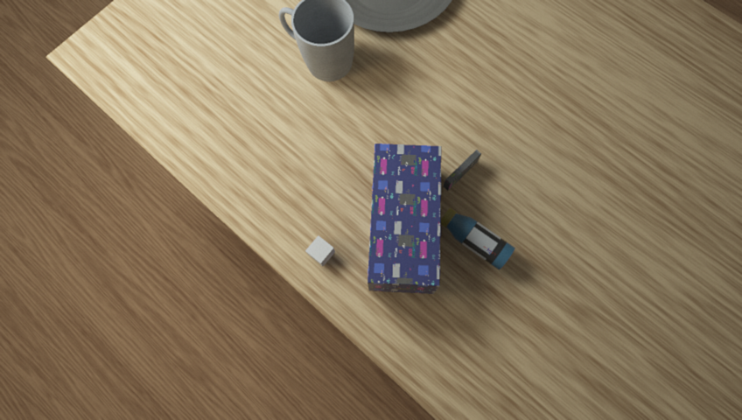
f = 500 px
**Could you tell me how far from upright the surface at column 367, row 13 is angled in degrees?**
72°

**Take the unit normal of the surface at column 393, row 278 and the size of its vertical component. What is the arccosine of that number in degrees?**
2°

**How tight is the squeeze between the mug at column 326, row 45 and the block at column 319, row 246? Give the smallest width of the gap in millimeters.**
283 mm

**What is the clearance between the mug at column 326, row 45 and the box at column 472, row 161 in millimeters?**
260 mm

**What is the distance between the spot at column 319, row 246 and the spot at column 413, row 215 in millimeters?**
157 mm

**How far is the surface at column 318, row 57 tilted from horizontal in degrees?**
88°

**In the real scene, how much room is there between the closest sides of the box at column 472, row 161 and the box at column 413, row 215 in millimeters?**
13 mm

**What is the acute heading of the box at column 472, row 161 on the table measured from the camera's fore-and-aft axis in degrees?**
49°

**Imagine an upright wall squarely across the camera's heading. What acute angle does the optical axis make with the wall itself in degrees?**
17°

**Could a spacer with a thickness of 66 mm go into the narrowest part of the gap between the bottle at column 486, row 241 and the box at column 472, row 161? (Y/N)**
N

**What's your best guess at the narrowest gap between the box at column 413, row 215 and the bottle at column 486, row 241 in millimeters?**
5 mm

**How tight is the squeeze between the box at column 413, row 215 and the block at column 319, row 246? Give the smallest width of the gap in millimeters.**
57 mm

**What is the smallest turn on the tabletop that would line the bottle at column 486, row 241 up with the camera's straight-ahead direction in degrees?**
49°

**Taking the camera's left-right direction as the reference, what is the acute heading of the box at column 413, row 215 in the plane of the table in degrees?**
87°

